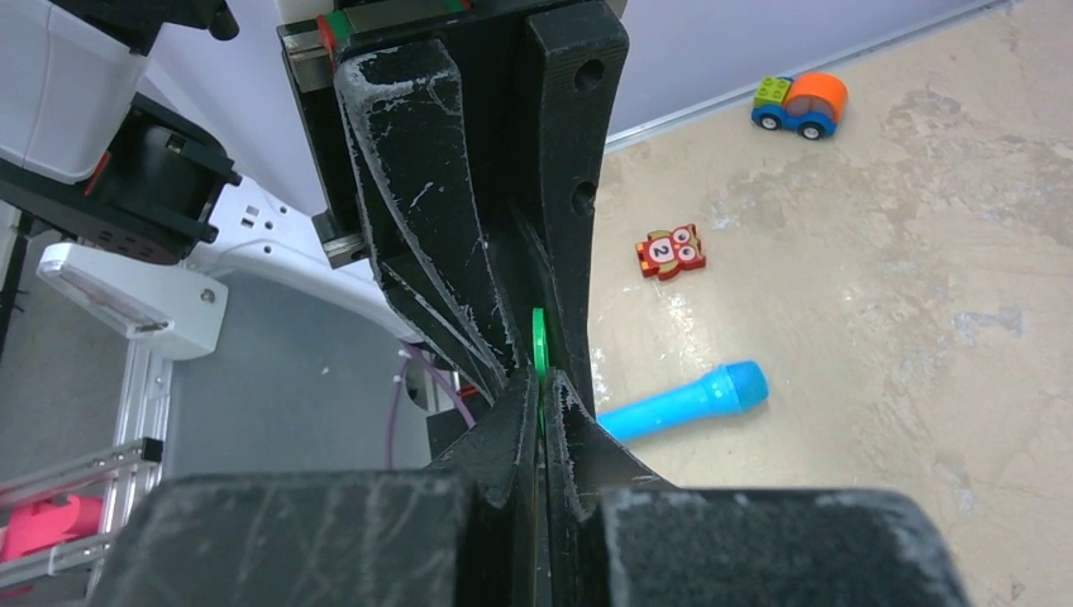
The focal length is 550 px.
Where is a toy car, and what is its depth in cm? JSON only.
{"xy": [799, 104], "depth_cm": 61.3}
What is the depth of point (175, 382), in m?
0.753
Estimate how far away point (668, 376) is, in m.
0.571
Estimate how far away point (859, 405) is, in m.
0.508
